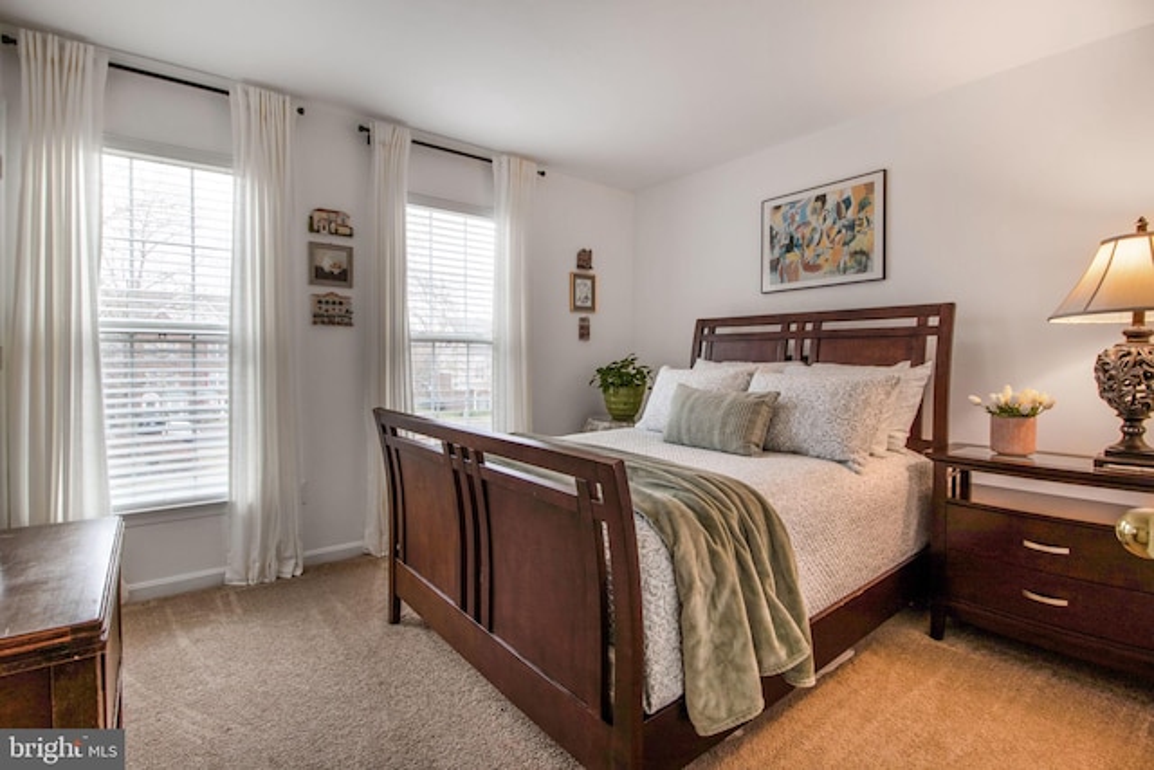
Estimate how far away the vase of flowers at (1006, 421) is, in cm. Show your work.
Edges: (969, 400), (1055, 400)
Actual size ≈ 33.9 cm
Size in pixels = 1055 - 969 = 86 px
Focal length ≈ 560 px
Depth = focal length · actual size / size in pixels = 560 · 33.9 / 86 = 220.7 cm
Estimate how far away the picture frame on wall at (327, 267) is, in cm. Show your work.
Edges: (330, 243), (330, 287)
Actual size ≈ 24.7 cm
Size in pixels = 287 - 243 = 44 px
Depth = focal length · actual size / size in pixels = 560 · 24.7 / 44 = 314.4 cm
